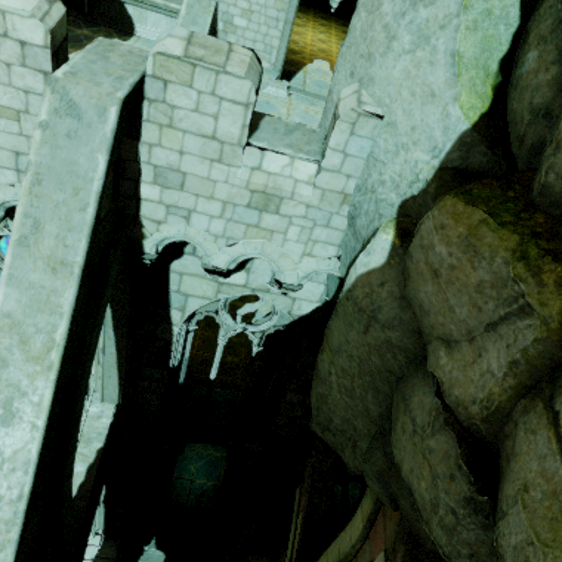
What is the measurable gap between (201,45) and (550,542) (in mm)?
6086

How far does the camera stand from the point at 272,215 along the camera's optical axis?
7.12m

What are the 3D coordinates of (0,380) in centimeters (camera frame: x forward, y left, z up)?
(624, 333, -114)

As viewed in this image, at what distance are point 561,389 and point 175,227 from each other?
18.3 ft

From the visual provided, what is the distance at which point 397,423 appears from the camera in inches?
241

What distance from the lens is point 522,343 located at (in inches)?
174

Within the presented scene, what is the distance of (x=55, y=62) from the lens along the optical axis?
19.3ft

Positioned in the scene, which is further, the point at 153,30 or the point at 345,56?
the point at 153,30

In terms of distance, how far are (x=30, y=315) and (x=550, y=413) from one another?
19.0 feet

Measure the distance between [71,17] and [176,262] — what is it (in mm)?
6748

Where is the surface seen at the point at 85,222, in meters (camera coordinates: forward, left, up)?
(5.94, 2.35, 0.75)

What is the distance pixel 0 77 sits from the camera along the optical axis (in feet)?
19.5

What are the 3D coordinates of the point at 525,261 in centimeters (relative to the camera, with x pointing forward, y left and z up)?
(440, -238, 20)

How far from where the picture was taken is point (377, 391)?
279 inches

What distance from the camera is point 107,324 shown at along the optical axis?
10425 mm

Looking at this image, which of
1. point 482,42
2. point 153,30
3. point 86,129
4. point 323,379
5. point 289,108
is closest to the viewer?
point 482,42

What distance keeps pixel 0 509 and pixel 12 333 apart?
219 cm

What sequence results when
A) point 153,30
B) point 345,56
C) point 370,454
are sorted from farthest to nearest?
1. point 153,30
2. point 370,454
3. point 345,56

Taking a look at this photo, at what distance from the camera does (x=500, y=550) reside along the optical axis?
13.5 ft

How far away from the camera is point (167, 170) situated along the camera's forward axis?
22.0 feet

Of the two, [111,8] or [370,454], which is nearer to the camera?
[370,454]

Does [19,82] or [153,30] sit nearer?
[19,82]

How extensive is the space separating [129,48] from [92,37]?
4.75 m
